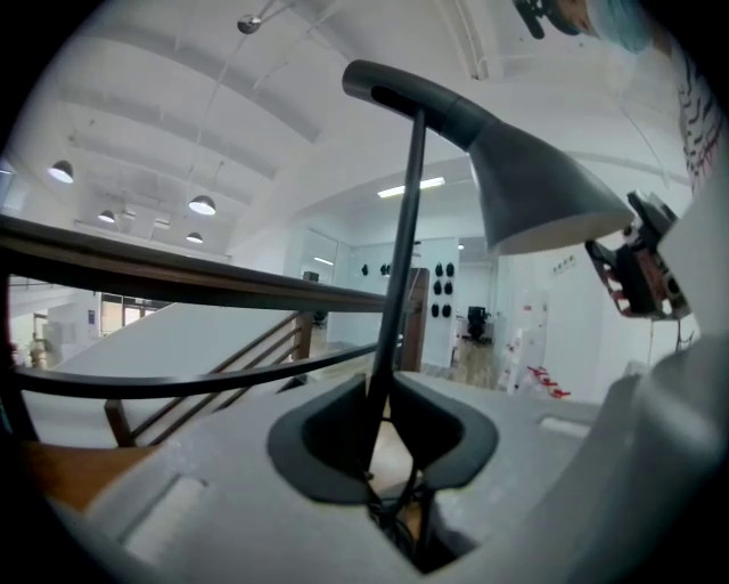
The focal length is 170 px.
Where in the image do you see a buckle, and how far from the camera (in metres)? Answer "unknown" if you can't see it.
unknown

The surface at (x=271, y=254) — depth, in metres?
3.37 meters

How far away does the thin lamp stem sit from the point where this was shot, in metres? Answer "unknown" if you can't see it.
0.12 meters

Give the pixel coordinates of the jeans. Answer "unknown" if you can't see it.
unknown

